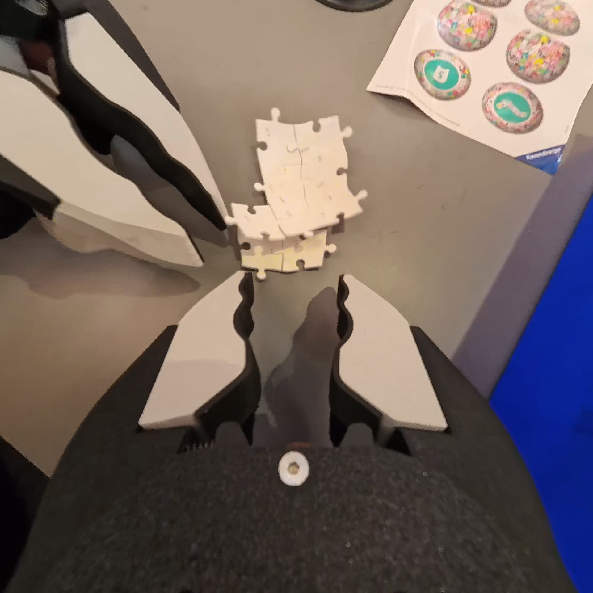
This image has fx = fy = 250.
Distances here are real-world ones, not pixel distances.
Question: If I drew a straight line from point (226, 203) to point (120, 363), how long would it be? Reply in plain English.
Answer: I'd say 0.117 m.

Question: If I drew a straight line from point (570, 169) to point (125, 398), how long would it be? Reply in plain English.
Answer: I'd say 0.290 m.

Question: If I drew a straight line from point (237, 363) to point (468, 120), how long would it be? Reply in plain English.
Answer: I'd say 0.234 m.

Question: From the camera, how far is point (468, 120)? Reply in plain English.
Answer: 0.183 m from the camera.

